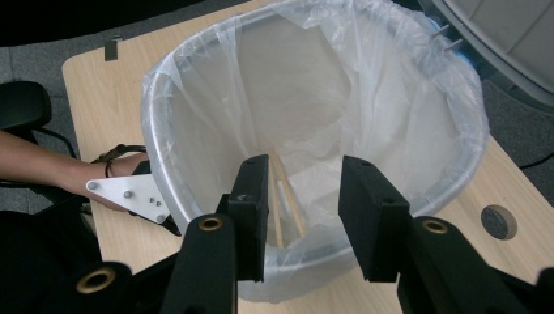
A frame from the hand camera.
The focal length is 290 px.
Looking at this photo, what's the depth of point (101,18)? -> ~1.124 meters
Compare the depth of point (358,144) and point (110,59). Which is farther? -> Point (110,59)
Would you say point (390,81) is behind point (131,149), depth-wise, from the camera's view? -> No
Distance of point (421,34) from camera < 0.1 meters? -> No
